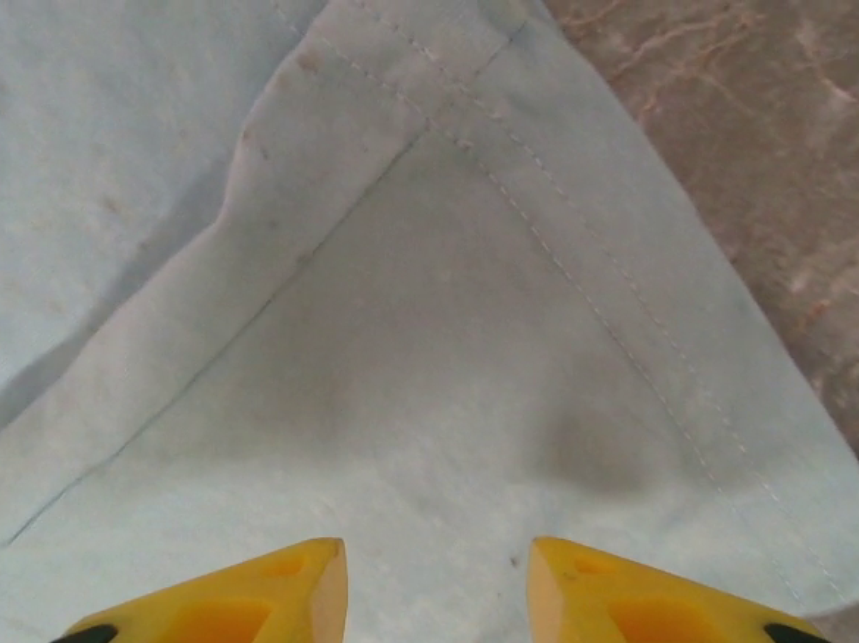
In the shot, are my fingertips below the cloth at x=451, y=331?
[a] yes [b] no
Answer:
a
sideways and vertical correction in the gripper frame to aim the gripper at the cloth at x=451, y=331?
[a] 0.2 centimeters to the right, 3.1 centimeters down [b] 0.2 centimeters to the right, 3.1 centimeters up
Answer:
b
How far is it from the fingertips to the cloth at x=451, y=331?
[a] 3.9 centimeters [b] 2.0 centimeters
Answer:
a
